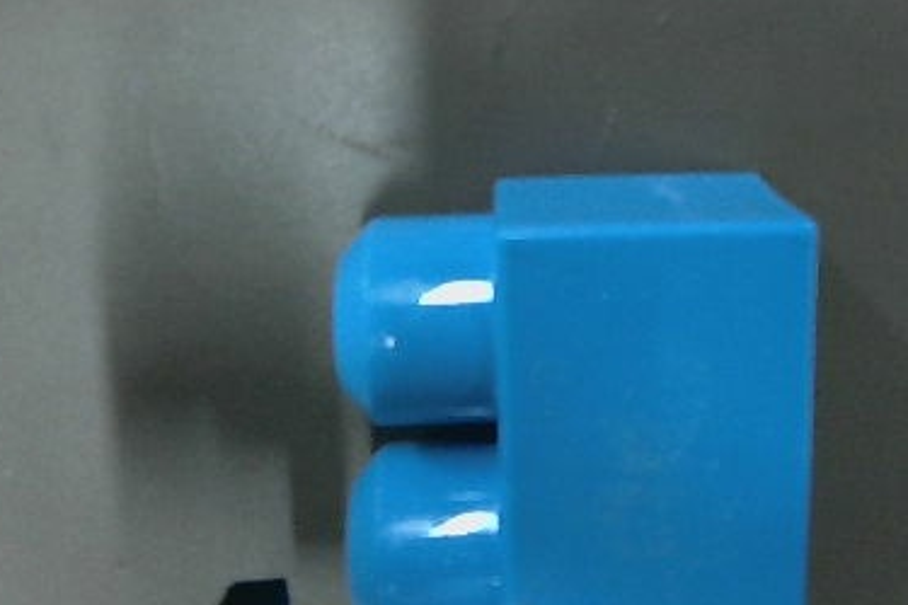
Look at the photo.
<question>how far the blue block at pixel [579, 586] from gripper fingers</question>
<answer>0.027 metres, roughly.</answer>
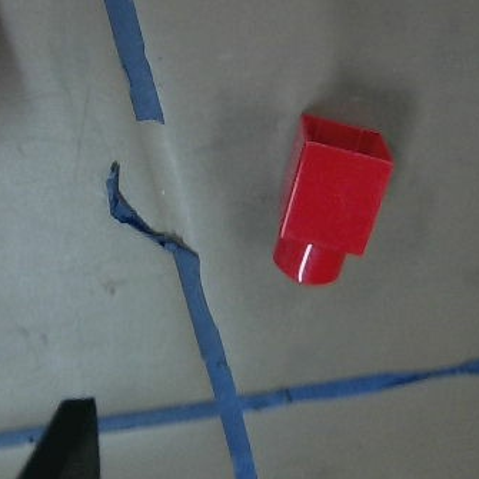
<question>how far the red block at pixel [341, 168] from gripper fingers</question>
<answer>0.087 metres, roughly.</answer>
